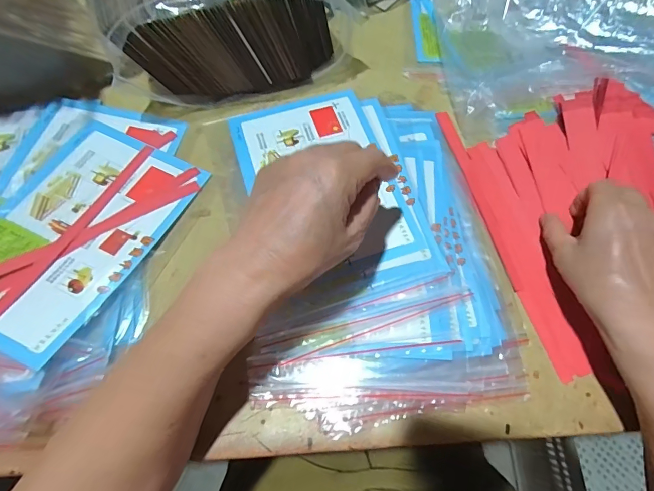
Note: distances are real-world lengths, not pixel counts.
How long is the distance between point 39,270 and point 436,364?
0.349m

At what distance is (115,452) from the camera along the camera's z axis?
0.241 meters

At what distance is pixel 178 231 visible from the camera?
38.5 cm

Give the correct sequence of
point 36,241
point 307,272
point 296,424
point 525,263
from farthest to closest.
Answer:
1. point 36,241
2. point 525,263
3. point 296,424
4. point 307,272

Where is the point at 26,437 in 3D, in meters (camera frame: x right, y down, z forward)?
(-0.212, 0.137, 0.300)

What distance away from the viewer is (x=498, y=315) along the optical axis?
0.321m

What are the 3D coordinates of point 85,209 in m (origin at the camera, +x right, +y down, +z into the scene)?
(-0.228, -0.035, 0.395)

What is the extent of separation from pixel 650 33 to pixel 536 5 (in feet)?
0.381

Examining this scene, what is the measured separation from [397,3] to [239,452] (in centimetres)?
53.7

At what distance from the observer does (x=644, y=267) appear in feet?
0.833

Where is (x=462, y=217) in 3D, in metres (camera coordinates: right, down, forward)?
(0.135, -0.028, 0.369)

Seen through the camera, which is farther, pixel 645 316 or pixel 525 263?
pixel 525 263

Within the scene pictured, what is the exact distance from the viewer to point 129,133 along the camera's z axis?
430 millimetres

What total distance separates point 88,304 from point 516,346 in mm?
362

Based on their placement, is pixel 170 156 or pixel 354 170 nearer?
pixel 354 170

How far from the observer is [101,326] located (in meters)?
0.346

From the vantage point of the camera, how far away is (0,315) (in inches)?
13.52

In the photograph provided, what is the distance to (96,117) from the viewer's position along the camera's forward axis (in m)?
0.440

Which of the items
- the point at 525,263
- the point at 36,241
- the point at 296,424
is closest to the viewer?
the point at 296,424

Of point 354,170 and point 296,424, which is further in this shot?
point 296,424

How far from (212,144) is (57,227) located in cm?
16.0

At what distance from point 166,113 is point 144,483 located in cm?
35.6

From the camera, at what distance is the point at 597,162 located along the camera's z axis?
358mm
